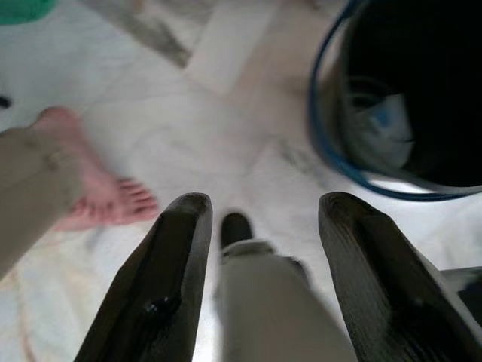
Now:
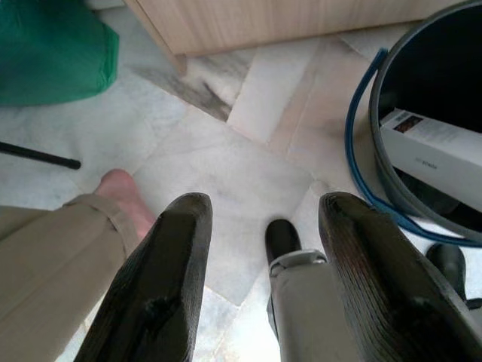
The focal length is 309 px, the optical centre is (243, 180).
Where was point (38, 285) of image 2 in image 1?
out of view
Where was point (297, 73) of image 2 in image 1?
[262, 25]
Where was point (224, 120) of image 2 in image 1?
[182, 67]
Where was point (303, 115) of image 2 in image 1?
[265, 70]
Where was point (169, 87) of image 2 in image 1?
[121, 23]
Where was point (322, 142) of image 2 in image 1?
[282, 100]
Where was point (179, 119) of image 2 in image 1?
[132, 61]
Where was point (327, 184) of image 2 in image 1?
[285, 142]
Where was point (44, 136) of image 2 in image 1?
out of view
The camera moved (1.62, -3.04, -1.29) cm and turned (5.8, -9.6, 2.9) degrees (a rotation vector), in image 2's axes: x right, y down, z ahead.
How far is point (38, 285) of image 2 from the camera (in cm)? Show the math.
Same point in image 1: out of view, so can't triangulate
Depth: about 31.4 cm
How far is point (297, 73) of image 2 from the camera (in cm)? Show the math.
Same point in image 1: (262, 25)
Lens distortion: small
Corrected for the turn = (262, 25) rotated by (-5.8, 9.6, -2.9) degrees = (306, 57)
Shift in y = 57 - 73 = -16 px
Pixels from centre = 57 - 180 = -123 px
Depth = (focal length * move down - pixels from centre * move ahead) / shift = (309 * (-3.04) - (-123) * (-1.29)) / (-16) = (-939.36 - 158.67) / (-16) = -1098.03 / (-16) = 68.6 cm
